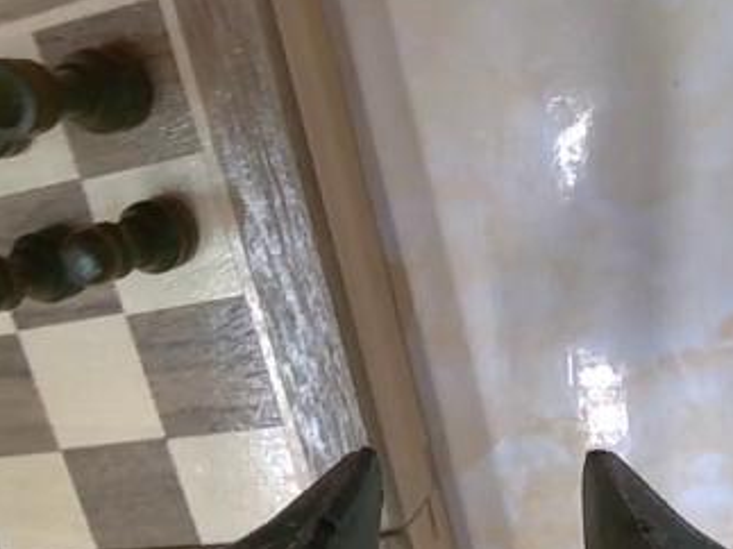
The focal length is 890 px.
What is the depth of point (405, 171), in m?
0.189
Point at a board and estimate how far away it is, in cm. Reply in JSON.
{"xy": [1, 475], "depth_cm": 21.1}
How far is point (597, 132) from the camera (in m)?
0.176
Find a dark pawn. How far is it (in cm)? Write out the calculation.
Pixel: (153, 241)
Edge pixels: (64, 266), (193, 223)
Size in the image = √((193 − 64)² + (266 − 223)²) = 136 px
Physical size ≈ 2.5 cm
Depth = focal length × physical size / size in the image = 890 × 2.5 / 136 = 16.4 cm
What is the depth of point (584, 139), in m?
0.177
